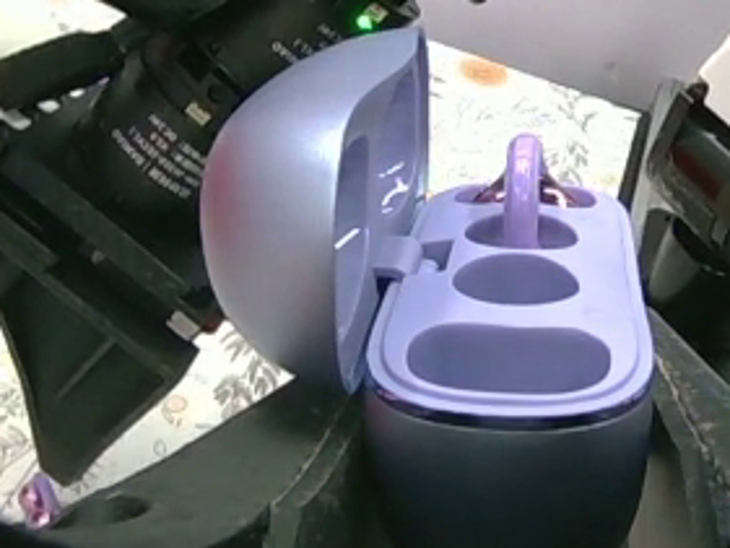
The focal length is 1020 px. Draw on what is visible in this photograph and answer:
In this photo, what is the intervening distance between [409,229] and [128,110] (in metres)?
0.203

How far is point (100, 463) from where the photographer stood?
454 mm

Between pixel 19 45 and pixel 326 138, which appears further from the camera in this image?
pixel 19 45

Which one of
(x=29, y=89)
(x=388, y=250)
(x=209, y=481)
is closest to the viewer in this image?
(x=209, y=481)

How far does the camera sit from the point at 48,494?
43.0 centimetres

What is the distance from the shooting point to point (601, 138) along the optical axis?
0.721 meters

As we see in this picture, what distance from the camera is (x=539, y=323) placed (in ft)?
0.313

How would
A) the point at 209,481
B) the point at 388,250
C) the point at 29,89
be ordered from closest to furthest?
the point at 209,481
the point at 388,250
the point at 29,89

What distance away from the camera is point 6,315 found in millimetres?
338

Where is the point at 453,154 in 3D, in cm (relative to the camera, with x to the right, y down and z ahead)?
(5.9, -7.9, 67.2)

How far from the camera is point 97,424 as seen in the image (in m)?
0.360

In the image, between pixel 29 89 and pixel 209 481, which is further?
pixel 29 89

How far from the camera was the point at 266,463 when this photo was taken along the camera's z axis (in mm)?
90

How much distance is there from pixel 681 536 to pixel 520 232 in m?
0.041

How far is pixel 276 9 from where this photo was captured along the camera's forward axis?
0.932 ft

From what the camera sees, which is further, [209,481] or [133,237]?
[133,237]

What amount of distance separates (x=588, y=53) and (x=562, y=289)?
0.735m

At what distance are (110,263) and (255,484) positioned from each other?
24.7cm

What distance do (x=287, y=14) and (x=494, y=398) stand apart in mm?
217

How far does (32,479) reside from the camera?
1.435 ft

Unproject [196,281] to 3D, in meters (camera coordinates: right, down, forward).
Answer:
(-0.050, 0.002, 0.322)

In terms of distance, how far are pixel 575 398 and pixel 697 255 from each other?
46.5 cm

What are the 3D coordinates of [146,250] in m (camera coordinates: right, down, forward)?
(-0.063, -0.007, 0.315)
